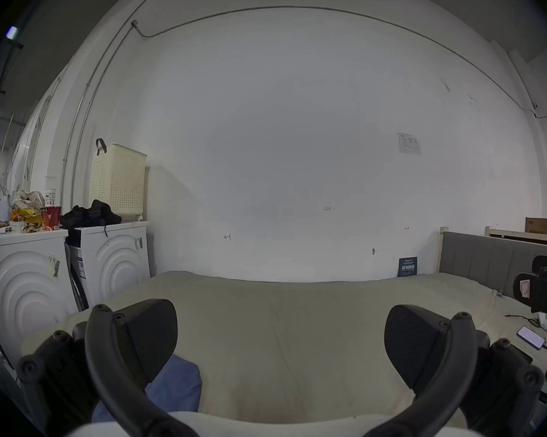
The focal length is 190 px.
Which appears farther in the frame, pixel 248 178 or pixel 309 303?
pixel 248 178

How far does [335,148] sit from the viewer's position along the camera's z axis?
112.3 cm

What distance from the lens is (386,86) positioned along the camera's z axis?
1.06 metres

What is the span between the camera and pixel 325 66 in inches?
43.31

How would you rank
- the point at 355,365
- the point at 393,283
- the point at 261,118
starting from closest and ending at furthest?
1. the point at 355,365
2. the point at 393,283
3. the point at 261,118

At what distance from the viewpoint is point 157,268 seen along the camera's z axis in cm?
126.3

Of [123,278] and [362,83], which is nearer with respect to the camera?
[123,278]

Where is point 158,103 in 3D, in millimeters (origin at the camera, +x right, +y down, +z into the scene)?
(-1041, -1021, 1243)

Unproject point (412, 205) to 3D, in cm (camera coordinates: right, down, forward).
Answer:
(99.9, -9.3, 108.5)

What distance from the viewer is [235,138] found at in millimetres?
1179

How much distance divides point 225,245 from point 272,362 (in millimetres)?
872

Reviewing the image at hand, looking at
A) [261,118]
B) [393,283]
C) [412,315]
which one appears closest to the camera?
[412,315]

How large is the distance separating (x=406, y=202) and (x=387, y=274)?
21.00 inches

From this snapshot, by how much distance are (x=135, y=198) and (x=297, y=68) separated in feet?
5.05

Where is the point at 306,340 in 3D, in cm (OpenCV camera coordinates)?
(10.4, 40.5, 52.1)

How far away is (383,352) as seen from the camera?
40.5 centimetres

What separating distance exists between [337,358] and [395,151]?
1.31 metres

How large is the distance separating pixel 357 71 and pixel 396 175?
913 mm

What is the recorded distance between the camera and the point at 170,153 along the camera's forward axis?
123.1 centimetres

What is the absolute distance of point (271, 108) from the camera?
1151 mm

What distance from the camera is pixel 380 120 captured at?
1.08 metres

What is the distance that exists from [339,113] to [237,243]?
1142mm
